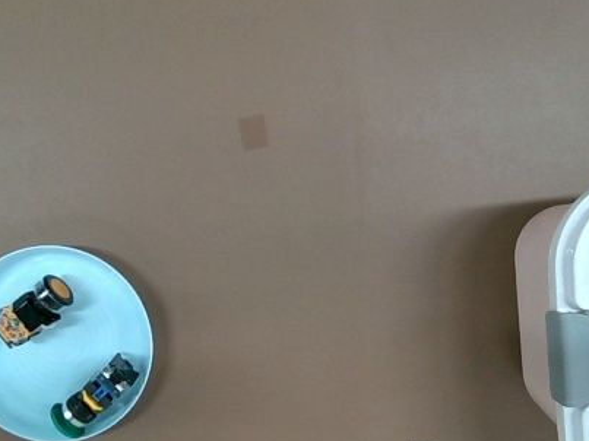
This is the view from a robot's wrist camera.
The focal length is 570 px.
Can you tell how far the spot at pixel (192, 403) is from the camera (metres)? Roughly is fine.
The depth is 0.53 m.
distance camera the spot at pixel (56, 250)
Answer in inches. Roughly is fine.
That's 20 in.
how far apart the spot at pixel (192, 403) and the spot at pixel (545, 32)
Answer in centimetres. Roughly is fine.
roughly 47 cm
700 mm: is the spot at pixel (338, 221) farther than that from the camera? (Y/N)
N
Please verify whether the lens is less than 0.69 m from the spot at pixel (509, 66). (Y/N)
Y
